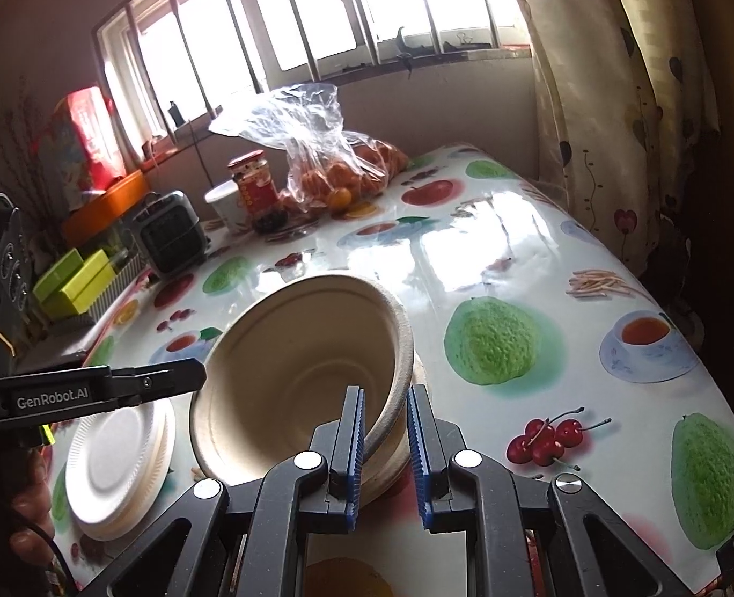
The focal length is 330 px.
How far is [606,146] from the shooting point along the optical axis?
0.376 m

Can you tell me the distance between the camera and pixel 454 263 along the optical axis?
323 mm

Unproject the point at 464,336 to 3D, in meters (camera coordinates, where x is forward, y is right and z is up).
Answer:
(0.248, 0.075, -0.030)

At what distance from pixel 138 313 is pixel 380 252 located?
1.379ft

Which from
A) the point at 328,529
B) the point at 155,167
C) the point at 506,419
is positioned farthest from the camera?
the point at 155,167

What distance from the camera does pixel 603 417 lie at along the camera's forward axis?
0.155 metres

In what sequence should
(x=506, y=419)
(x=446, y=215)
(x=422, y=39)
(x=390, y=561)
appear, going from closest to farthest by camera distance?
(x=390, y=561) < (x=506, y=419) < (x=446, y=215) < (x=422, y=39)

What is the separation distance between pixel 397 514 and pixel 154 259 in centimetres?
54.5

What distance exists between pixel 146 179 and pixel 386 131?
66.4cm

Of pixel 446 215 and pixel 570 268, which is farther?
pixel 446 215

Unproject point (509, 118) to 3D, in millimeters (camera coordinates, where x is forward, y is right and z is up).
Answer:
(629, 323, 417)

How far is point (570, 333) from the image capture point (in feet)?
0.695

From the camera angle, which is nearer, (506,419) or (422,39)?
(506,419)

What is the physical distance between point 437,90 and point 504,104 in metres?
0.158

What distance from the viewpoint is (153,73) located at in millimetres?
590

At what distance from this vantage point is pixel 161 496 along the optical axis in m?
0.195

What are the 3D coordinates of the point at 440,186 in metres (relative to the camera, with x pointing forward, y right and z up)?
(0.494, 0.114, 0.179)

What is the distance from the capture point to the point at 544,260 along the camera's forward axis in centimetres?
28.2

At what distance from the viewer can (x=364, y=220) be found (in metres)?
0.466

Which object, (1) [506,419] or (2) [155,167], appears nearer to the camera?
(1) [506,419]

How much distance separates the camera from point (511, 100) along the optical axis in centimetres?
60.4

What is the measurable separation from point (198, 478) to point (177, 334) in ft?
0.730

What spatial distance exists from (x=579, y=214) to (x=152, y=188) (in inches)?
40.00
